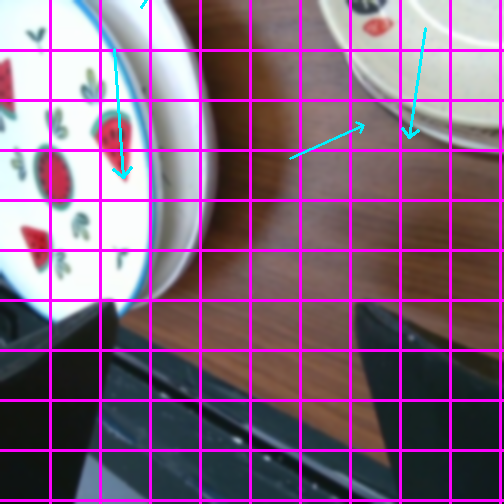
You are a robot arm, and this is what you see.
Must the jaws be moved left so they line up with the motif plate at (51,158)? yes
